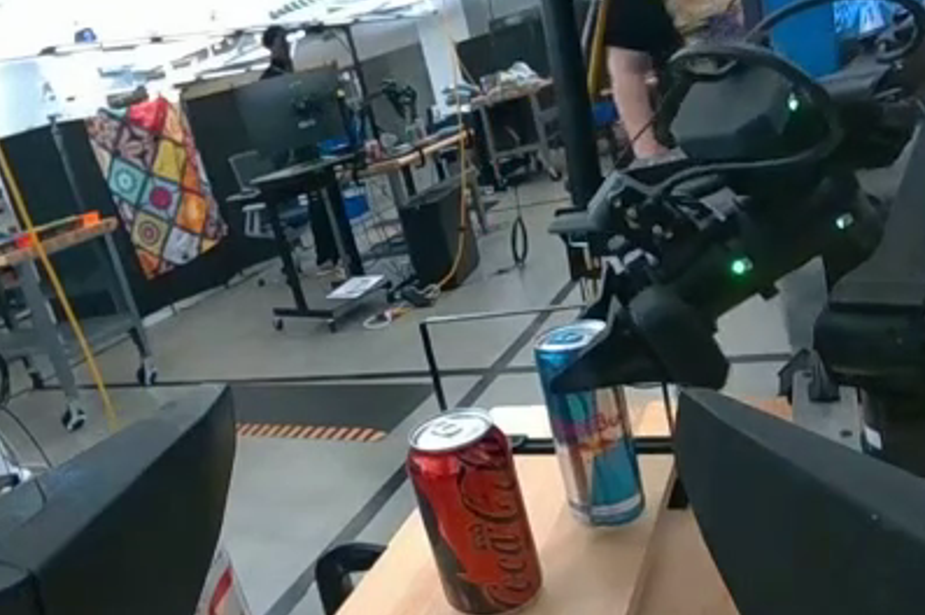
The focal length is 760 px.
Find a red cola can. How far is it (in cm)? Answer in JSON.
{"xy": [471, 511], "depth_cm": 45.7}
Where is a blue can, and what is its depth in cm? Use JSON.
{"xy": [585, 415], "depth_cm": 50.9}
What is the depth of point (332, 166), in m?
4.39
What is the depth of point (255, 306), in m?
5.41
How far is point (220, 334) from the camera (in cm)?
501.9
